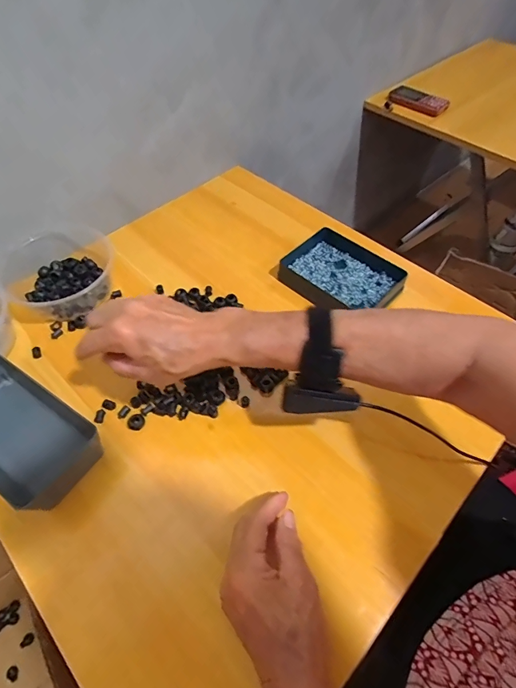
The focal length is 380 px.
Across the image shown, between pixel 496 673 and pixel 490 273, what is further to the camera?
pixel 490 273

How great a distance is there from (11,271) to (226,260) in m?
0.300

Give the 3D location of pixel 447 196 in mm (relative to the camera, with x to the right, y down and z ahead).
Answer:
(774, -601, 1552)

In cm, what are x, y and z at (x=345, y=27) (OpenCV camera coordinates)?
(17.2, -62.1, 74.7)

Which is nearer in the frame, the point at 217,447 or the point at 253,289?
the point at 217,447

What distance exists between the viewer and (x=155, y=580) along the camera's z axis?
334mm

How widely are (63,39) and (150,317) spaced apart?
0.357m

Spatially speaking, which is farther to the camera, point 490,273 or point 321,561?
point 490,273

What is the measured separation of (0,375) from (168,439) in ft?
0.721

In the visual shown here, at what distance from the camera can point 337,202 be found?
3.544ft

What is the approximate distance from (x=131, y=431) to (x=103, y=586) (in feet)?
0.469

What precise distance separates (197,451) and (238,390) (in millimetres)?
83

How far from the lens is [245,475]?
1.275 ft

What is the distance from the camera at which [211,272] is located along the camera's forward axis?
1.843 feet

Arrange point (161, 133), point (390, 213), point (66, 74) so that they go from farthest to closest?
point (390, 213) > point (161, 133) > point (66, 74)

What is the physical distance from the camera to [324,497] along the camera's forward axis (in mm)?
375

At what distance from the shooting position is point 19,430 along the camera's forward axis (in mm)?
418

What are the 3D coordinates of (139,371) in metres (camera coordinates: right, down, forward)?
(-0.105, 0.025, 0.338)

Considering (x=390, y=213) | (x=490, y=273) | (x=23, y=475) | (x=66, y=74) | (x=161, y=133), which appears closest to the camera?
(x=23, y=475)

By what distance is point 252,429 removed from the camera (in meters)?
0.414

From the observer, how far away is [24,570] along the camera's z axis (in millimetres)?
337

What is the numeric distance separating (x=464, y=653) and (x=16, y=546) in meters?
0.389

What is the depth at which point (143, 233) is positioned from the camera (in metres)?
0.600
